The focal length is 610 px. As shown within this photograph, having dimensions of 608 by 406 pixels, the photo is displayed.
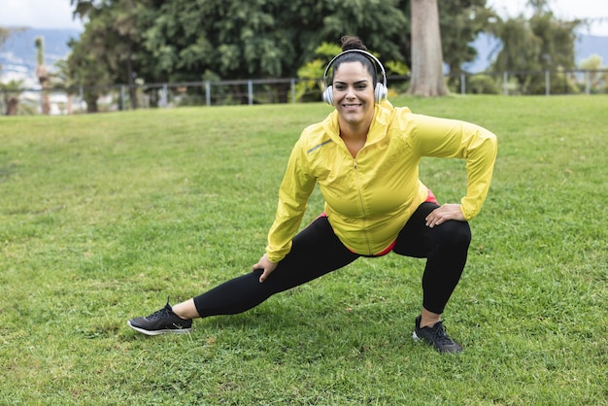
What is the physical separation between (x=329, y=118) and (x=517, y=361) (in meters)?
1.76

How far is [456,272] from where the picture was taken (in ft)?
11.7

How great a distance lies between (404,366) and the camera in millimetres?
3510

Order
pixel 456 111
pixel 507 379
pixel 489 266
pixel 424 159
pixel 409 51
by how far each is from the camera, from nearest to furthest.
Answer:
pixel 507 379 < pixel 489 266 < pixel 424 159 < pixel 456 111 < pixel 409 51

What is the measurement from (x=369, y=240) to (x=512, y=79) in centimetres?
2887

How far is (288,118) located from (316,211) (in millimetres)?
7412

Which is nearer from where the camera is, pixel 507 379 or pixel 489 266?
pixel 507 379

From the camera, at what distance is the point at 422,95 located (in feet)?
54.4

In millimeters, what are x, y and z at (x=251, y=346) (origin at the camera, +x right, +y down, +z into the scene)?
(-336, 910, 3863)

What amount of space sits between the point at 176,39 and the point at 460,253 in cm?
2515

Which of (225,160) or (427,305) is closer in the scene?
(427,305)

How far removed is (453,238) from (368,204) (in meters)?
0.52

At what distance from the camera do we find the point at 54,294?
4.84 meters

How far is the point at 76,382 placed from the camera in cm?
351

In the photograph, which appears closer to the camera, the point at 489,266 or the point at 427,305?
the point at 427,305

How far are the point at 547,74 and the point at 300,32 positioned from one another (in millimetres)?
10438

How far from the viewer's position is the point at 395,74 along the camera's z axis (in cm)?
2577

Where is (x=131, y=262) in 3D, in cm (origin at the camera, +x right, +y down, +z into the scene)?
(-155, 54, 548)

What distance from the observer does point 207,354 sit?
3756mm

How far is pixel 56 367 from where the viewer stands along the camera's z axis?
3.68 metres

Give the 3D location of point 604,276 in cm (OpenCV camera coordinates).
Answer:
(222, 54, 448)

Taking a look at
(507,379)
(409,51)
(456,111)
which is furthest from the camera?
(409,51)

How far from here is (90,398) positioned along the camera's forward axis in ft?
10.9
